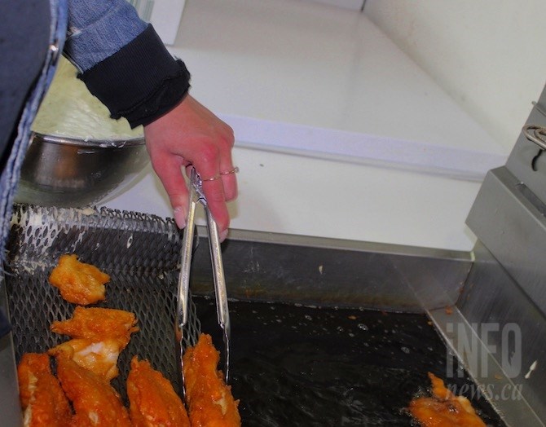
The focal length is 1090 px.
- Quick one: depth of the fried fish piece @ (x=99, y=324) (meters)? A rough figure will do. Just the number.
= 1.2
- The stainless steel mixing bowl — depth (meters)? A rough figure will do. Just the number.
= 1.3
- What depth would a depth sensor at the camera report for the black knit cuff (meters)? A rough figure will do. Just the number.
= 1.1
- Tell me the distance from the camera to the battered cod fillet @ (x=95, y=338). Give it in meters. A rough figure will do. Just the number.
= 1.2
- What is the Euclidean distance between the metal tongs @ (x=186, y=275) and the stainless steel mixing bowl @ (x=79, y=170) (meters)? A rough figure will do. Just the number.
= 0.2
